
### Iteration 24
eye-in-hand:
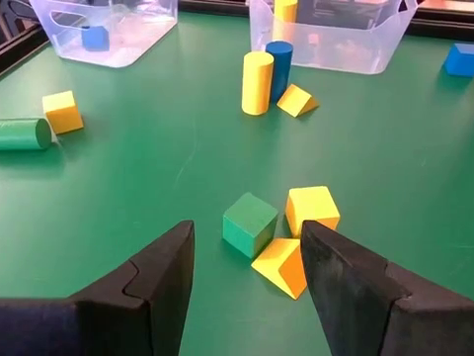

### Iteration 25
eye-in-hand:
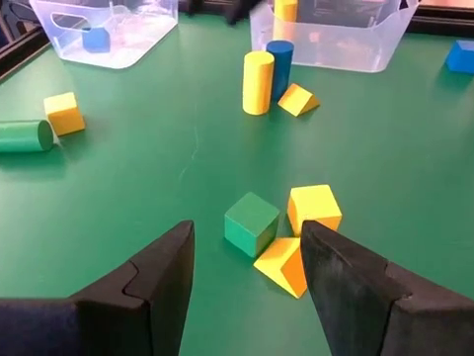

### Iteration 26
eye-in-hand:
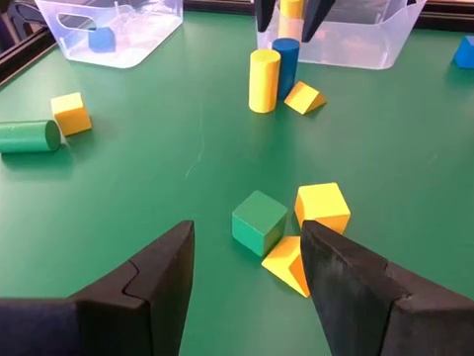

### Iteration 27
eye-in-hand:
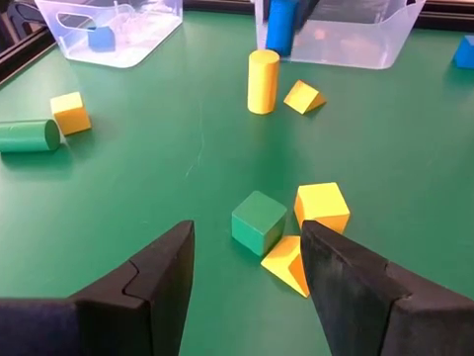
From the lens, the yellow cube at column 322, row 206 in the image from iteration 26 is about 232 mm away.
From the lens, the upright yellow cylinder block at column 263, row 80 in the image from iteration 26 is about 329 mm away.
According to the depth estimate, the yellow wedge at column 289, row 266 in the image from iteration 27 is 215 mm from the camera.
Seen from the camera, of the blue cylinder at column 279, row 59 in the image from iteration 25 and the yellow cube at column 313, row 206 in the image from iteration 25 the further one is the blue cylinder.
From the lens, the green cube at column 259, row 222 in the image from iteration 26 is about 223 mm away.
